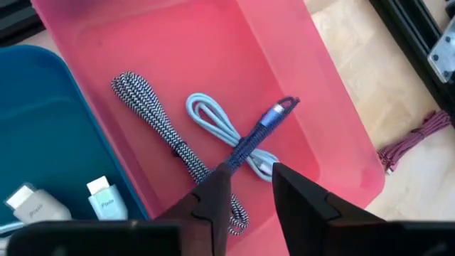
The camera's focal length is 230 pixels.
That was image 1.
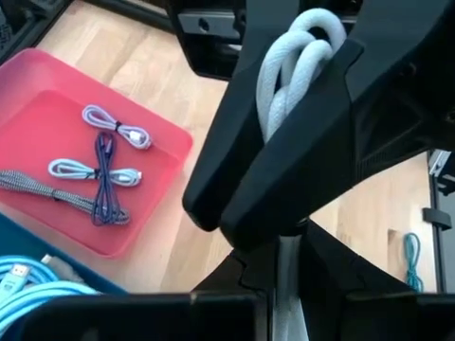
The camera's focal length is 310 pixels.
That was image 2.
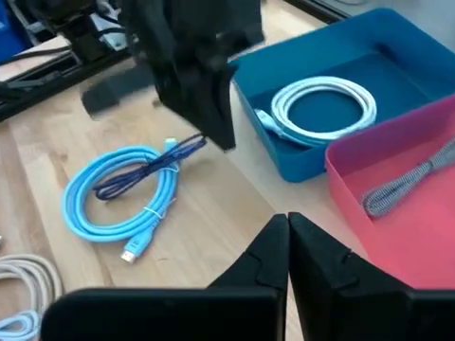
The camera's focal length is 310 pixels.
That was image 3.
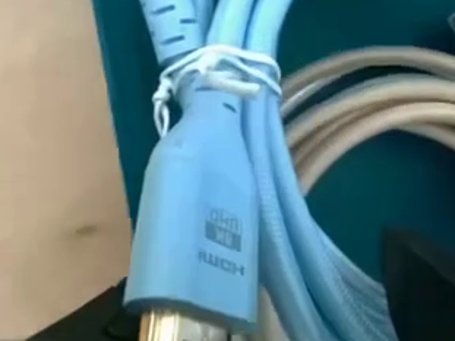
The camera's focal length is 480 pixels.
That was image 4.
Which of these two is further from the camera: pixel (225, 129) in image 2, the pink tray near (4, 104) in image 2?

The pink tray near (4, 104) in image 2.

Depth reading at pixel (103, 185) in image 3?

40 centimeters.

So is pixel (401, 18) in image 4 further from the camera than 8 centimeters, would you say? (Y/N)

Y.

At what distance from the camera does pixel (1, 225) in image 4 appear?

16 centimeters.

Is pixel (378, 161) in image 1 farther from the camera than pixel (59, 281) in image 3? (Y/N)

N.

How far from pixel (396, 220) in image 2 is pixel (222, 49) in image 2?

48 centimeters.

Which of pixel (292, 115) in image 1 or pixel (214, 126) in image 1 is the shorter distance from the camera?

Pixel (214, 126) in image 1.

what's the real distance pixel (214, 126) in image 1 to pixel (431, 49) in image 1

37 centimeters.

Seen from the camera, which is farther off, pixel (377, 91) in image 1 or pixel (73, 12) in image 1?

Pixel (377, 91) in image 1.

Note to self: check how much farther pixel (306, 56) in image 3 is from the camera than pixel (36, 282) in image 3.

9 centimeters.

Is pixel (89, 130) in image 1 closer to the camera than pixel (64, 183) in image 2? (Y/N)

Y.

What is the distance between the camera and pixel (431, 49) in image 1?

35 centimeters.

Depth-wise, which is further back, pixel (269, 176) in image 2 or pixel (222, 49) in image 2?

Pixel (222, 49) in image 2.

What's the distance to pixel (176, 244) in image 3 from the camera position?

35 centimeters.

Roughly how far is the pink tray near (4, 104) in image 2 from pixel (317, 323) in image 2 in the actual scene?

51 centimeters.

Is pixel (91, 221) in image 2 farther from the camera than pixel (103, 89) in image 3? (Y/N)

Y.

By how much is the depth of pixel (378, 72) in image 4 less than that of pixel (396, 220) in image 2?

35 centimeters.

